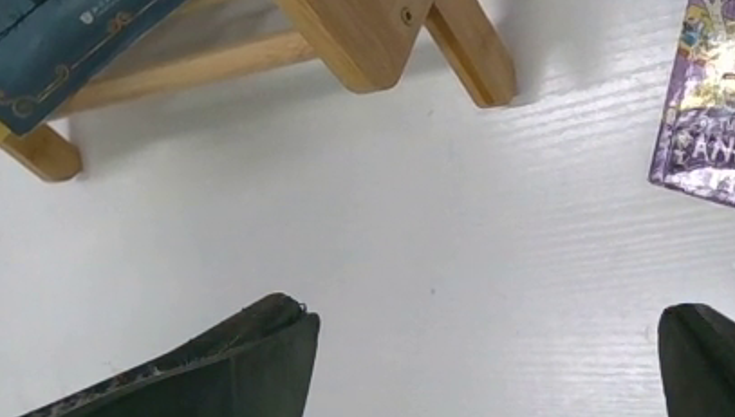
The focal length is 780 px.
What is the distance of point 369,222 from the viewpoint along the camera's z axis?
431 mm

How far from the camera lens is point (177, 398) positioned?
0.313 feet

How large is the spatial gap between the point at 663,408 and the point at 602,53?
0.166 m

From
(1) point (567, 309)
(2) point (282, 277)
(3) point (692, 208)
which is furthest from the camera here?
(2) point (282, 277)

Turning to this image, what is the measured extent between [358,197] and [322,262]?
0.156 ft

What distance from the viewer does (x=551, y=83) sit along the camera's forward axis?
1.165 ft

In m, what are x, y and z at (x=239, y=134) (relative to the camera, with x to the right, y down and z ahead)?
(-0.074, -0.044, 0.482)

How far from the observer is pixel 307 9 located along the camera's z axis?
0.848 ft

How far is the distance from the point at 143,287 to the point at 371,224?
0.201 meters

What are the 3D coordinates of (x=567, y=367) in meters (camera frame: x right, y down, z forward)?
(0.098, 0.078, 0.370)

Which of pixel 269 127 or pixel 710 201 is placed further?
pixel 269 127

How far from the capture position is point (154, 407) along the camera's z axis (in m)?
0.093

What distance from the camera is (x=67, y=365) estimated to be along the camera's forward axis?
62.1cm

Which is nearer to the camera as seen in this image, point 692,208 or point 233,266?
point 692,208

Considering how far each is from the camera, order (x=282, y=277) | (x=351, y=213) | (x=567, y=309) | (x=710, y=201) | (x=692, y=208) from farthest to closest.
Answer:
(x=282, y=277) > (x=351, y=213) > (x=567, y=309) > (x=692, y=208) > (x=710, y=201)

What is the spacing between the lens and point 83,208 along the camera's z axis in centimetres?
58.2

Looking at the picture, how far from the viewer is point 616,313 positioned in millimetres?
350

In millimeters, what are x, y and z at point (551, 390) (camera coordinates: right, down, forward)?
(91, 90, 376)

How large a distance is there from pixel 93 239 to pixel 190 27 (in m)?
0.180

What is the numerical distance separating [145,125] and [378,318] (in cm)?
20.9

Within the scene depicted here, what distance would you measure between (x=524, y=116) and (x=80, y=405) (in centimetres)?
29.9

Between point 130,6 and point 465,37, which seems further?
point 130,6

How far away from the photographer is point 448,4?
1.065 feet
